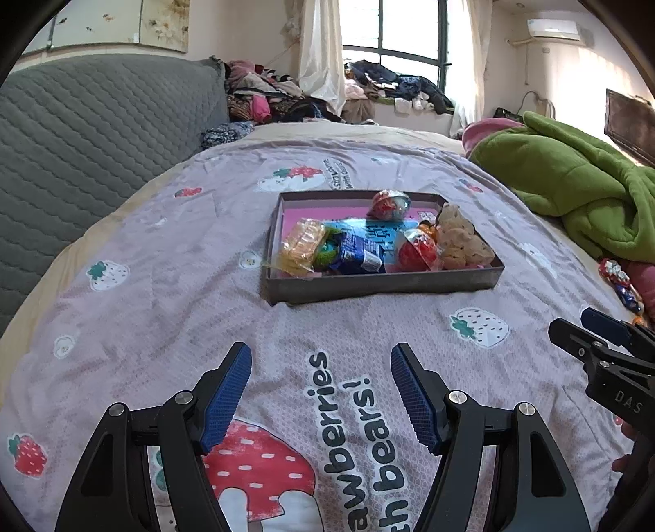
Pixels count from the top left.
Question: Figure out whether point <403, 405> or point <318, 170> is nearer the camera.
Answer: Point <403, 405>

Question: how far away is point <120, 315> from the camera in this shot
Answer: 23.1 cm

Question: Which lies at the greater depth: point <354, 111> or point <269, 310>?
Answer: Point <354, 111>

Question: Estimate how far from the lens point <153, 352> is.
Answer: 20.3 cm

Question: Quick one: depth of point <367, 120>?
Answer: 207.1 cm

